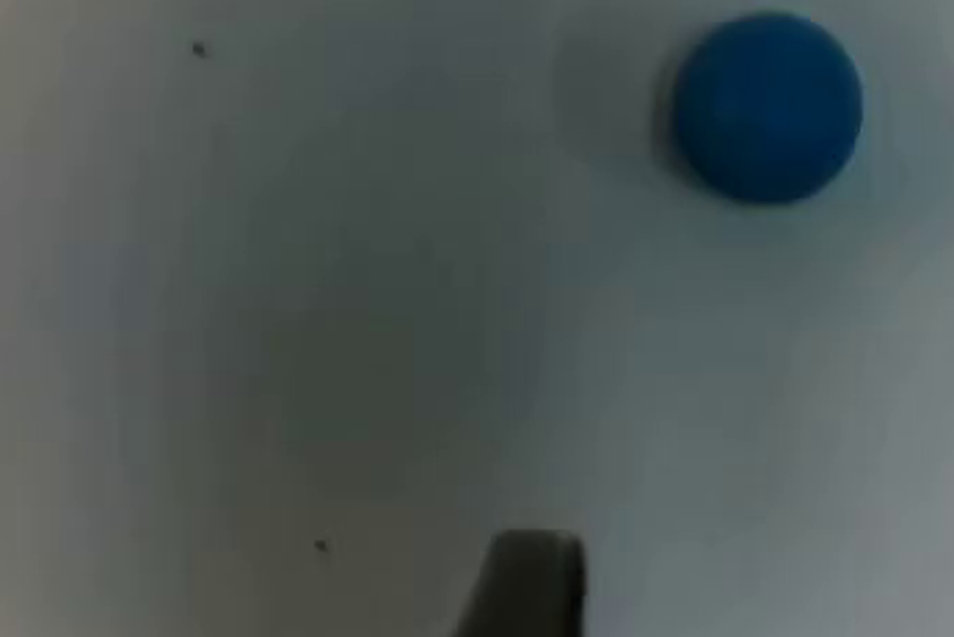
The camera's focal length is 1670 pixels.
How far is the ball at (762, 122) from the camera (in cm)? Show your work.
Actual size ≈ 4.4 cm
Edges: (762, 12), (762, 205)
Size in the image = 205 - 12 = 193 px
Depth = focal length × actual size / size in the image = 1670 × 4.4 / 193 = 38.1 cm
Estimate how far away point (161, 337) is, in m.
0.39
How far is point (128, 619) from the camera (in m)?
0.38
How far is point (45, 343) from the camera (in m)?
0.39
